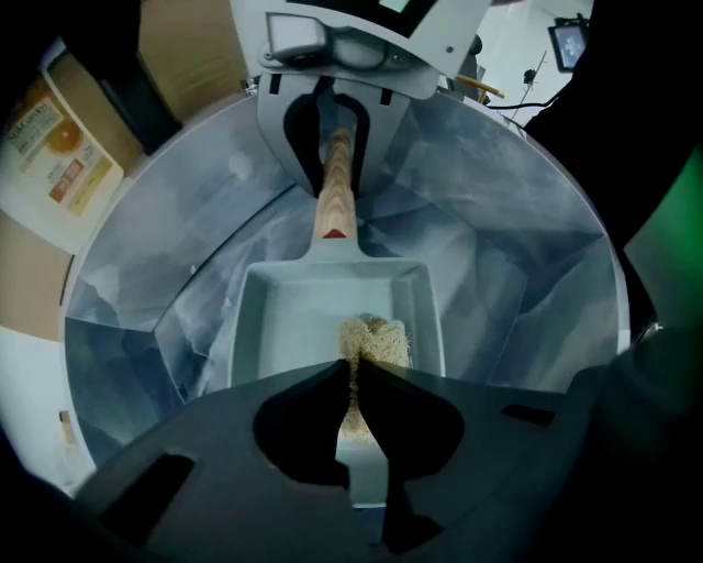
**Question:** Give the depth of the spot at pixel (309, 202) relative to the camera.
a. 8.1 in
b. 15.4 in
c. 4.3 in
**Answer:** a

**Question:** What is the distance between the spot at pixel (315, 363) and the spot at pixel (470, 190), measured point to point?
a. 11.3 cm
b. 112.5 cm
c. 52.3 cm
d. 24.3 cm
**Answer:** d

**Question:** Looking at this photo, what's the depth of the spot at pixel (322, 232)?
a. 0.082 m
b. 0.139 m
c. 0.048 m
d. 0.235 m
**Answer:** b

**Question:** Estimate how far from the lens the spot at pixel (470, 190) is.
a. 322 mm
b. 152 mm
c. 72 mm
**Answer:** b

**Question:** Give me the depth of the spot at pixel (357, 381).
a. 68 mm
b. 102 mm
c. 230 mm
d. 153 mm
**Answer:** b

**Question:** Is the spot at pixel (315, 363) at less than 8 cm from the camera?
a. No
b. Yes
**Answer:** a

